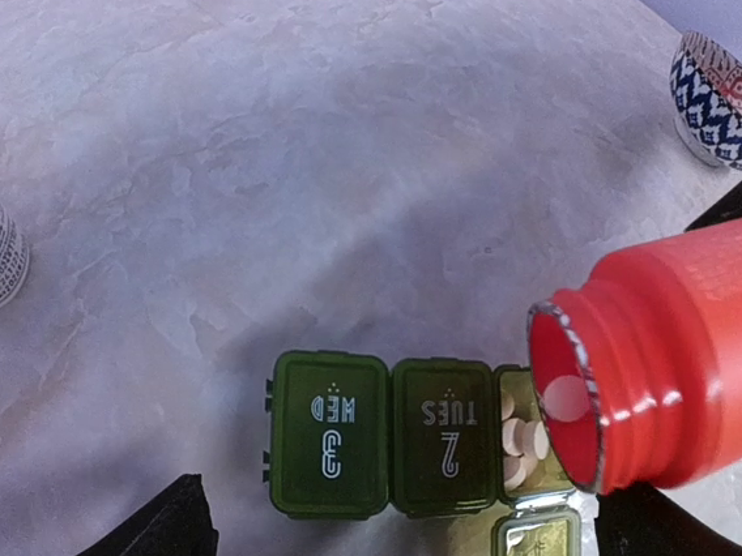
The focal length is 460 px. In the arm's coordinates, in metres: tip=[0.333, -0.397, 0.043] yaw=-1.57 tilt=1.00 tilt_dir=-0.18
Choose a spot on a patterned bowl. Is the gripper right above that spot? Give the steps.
Patterned bowl: pixel (732, 123)
Spot straight below the gripper: (394, 502)
Gap right in the image ~ 0.195 m
Gap up in the image ~ 0.172 m
Image right, in the arm's axes = (cos(yaw), sin(yaw)) = (cos(-1.57), sin(-1.57)) = (0.001, -1.000)
Image up, in the arm's axes = (-sin(yaw), cos(yaw)) = (1.000, 0.001)
Move = gap right * image right + gap up * image up = 0.195 * (0.001, -1.000) + 0.172 * (1.000, 0.001) = (0.172, -0.195) m
Goal = tip + move = (0.333, -0.397) + (0.172, -0.195) = (0.505, -0.592) m
Length of the move = sqrt(0.172**2 + (-0.195)**2) = 0.260 m
Lined up (within 0.02 m)? 0.260 >= 0.02, so no
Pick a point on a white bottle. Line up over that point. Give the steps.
White bottle: pixel (3, 249)
Spot straight below the gripper: (394, 502)
Gap right in the image ~ -0.121 m
Gap up in the image ~ 0.056 m
Image right, in the arm's axes = (cos(yaw), sin(yaw)) = (cos(-1.57), sin(-1.57)) = (0.001, -1.000)
Image up, in the arm's axes = (-sin(yaw), cos(yaw)) = (1.000, 0.001)
Move = gap right * image right + gap up * image up = -0.121 * (0.001, -1.000) + 0.056 * (1.000, 0.001) = (0.056, 0.121) m
Goal = tip + move = (0.333, -0.397) + (0.056, 0.121) = (0.389, -0.276) m
Length of the move = sqrt(0.056**2 + 0.121**2) = 0.133 m
Lined up already (within 0.02 m)? 0.133 >= 0.02, so no
